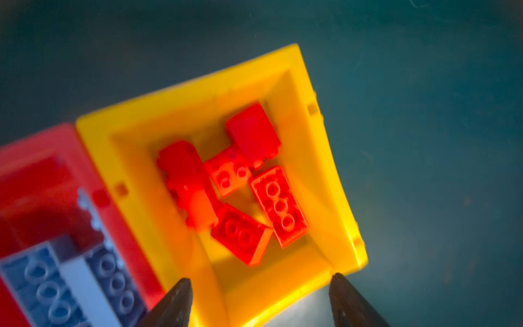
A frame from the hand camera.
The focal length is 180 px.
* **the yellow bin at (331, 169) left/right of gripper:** right
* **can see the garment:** No.
